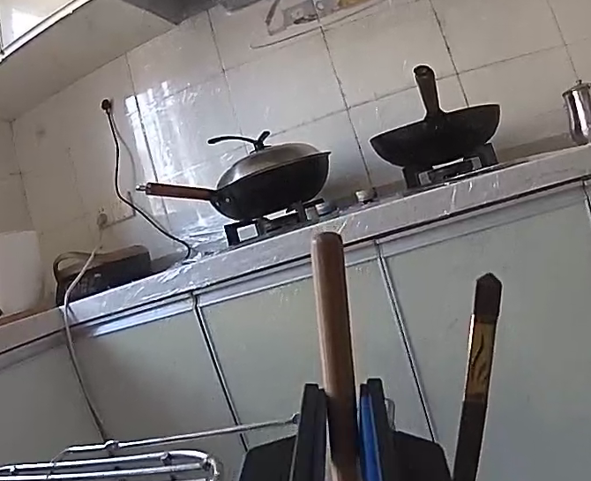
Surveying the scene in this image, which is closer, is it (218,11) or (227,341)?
(227,341)

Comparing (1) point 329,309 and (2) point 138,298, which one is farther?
(2) point 138,298

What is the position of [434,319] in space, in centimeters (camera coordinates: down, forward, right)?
(14.3, 95.1, 24.9)

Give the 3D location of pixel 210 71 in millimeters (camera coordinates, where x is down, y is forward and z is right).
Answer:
(-523, 1627, -270)

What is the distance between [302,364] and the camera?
1.034 m

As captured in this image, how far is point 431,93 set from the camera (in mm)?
950

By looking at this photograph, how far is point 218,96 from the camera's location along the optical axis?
5.340 ft

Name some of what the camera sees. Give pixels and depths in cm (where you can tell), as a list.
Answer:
- brown wooden chopstick (335,334): 12.1 cm
- dark patterned chopstick (478,370)

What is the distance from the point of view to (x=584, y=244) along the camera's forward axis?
857 millimetres

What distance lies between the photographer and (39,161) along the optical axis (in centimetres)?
186.4

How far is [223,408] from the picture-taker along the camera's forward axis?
1.097 m

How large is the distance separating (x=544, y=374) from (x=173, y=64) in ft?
4.595

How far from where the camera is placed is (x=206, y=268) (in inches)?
41.97

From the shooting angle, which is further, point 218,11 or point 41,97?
point 41,97

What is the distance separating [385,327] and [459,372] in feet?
0.529

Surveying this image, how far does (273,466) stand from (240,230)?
1270 mm

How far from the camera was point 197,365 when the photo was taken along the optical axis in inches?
43.43

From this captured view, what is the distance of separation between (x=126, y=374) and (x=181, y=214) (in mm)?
670
